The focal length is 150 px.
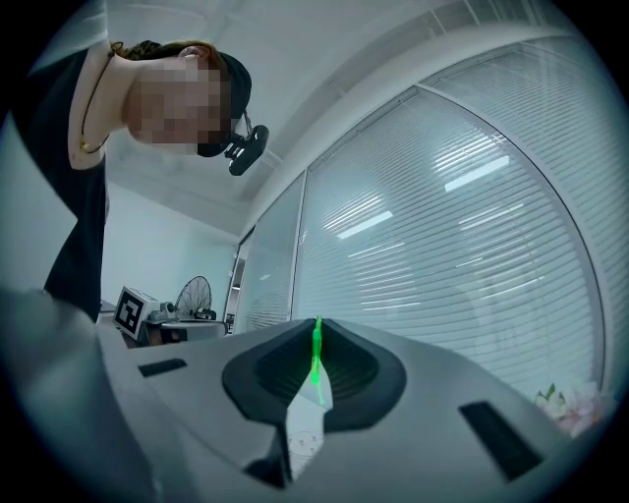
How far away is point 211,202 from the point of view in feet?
7.979

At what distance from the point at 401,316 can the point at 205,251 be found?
267.3 cm

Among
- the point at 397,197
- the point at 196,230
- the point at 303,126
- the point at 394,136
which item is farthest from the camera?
the point at 196,230

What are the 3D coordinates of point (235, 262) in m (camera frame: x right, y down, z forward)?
(-1.379, 0.234, 2.336)

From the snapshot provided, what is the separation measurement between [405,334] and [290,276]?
2.138 feet

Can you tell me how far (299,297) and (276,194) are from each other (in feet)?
4.186

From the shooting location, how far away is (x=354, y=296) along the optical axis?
1.697ft

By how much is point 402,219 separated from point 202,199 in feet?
10.436

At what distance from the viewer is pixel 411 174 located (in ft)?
1.583

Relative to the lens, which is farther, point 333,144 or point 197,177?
point 197,177

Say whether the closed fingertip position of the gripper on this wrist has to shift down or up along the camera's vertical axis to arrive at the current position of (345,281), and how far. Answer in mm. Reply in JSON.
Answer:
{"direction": "down", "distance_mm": 75}

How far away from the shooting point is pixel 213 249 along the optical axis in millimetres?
2191

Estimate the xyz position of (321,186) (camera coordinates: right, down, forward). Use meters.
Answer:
(0.036, -0.424, 0.955)

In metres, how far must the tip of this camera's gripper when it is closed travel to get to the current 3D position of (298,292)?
0.678

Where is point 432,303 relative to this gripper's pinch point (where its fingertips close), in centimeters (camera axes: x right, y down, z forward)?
(31.7, 9.1, 21.7)

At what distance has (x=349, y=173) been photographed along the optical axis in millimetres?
777

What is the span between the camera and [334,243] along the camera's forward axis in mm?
686

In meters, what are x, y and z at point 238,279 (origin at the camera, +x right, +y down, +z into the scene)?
(-1.275, 0.498, 2.235)

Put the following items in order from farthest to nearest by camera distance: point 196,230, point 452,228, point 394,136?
1. point 196,230
2. point 394,136
3. point 452,228

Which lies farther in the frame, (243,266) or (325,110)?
(243,266)

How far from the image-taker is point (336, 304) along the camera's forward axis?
0.563 meters

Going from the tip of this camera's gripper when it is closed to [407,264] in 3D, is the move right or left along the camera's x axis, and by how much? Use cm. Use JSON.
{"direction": "right", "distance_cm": 28.5}

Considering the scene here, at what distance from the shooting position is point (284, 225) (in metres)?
1.155

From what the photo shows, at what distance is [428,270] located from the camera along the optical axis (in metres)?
0.360

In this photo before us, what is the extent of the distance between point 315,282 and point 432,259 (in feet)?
1.597

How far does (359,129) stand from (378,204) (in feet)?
2.435
